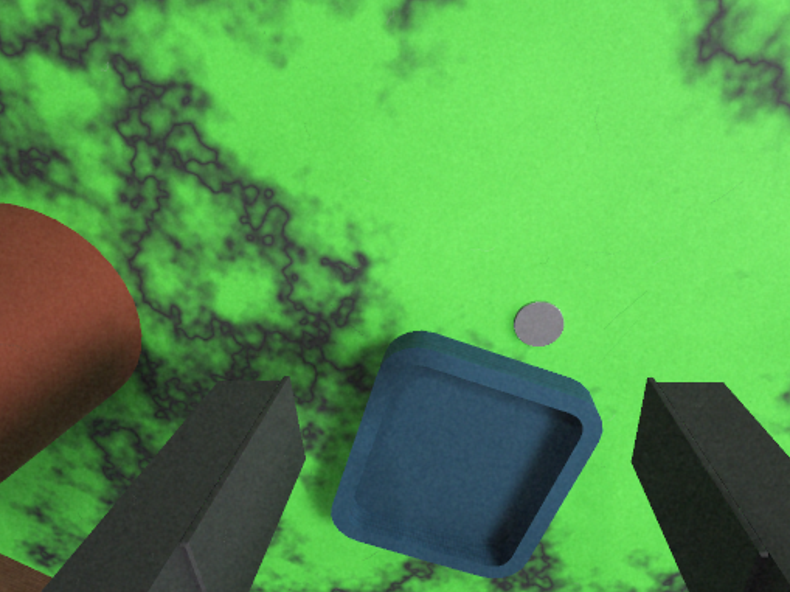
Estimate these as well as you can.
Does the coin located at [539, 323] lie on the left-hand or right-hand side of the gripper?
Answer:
Right.
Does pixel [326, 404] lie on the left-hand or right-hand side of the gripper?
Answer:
Left.
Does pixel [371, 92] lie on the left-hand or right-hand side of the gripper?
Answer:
Left.
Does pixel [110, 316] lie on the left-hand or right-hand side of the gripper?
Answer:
Left.
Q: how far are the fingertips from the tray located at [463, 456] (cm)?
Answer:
Approx. 10.3 centimetres.
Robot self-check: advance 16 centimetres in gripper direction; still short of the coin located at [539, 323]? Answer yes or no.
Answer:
No.
